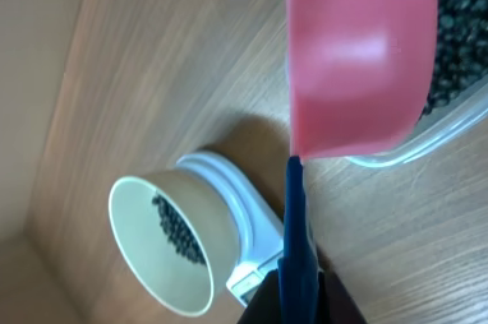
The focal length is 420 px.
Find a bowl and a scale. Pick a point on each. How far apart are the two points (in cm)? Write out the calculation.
Bowl: pixel (185, 285), depth ≈ 49.2 cm
Scale: pixel (259, 226), depth ≈ 45.4 cm
Gap across the image ≈ 12.2 cm
Depth gap = 49.2 − 45.4 = 3.8 cm
Total distance = √(gap across the image² + depth gap²) = √(12.2² + 3.8²) = 12.8 cm
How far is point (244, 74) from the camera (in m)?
0.422
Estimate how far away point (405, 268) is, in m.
0.392
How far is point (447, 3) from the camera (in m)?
0.255
